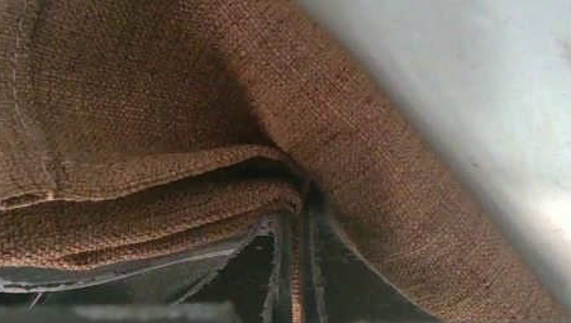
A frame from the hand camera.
the spot at pixel <299, 56> depth	112 mm
viewer distance to the spot at pixel <196, 33>	117 mm
nearer the camera, the spot at pixel <523, 267> or the spot at pixel <548, 96>	the spot at pixel <548, 96>
measured distance the spot at pixel <196, 33> to the spot at pixel <81, 236>	48 mm
the spot at pixel <81, 236> distance from lens	108 mm
line length the spot at pixel <523, 267> to the spot at pixel <33, 219>	104 mm
distance the spot at pixel <299, 56> to the spot at pixel <548, 96>	48 mm
